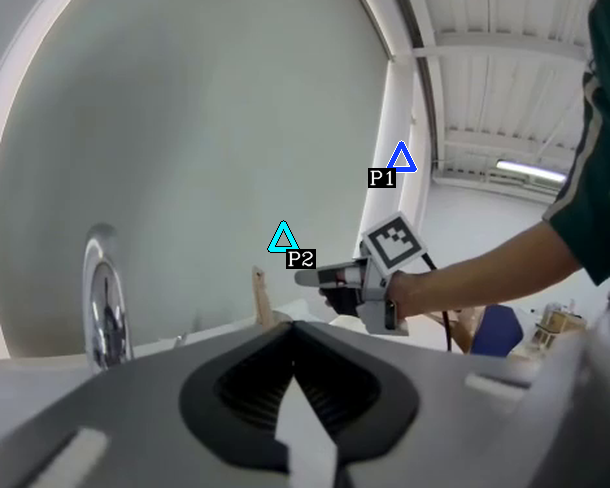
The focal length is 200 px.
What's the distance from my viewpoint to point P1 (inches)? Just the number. 48.3
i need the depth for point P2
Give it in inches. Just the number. 26.6
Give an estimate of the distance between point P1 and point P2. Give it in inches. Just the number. 43.1
